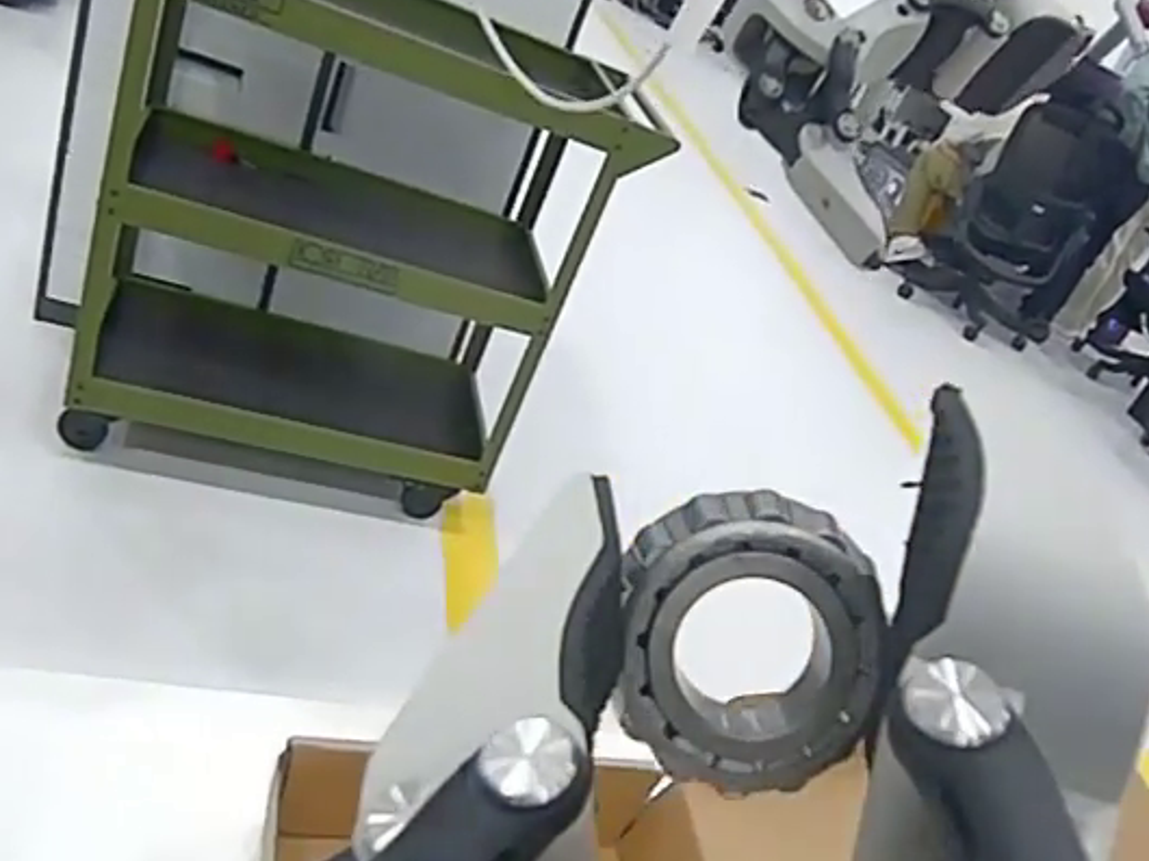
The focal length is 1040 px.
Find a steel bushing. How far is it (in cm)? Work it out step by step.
Position in the image: (766, 740)
Endpoints: (744, 793), (762, 490)
Span in the image = √((762 − 744)² + (793 − 490)²) = 304 px
Physical span ≈ 3.6 cm
Distance from the camera = focal length × physical span / span in the image = 1040 × 3.6 / 304 = 12.3 cm
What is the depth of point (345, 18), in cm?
123.4
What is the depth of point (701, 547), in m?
0.120
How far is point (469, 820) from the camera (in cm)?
8.2
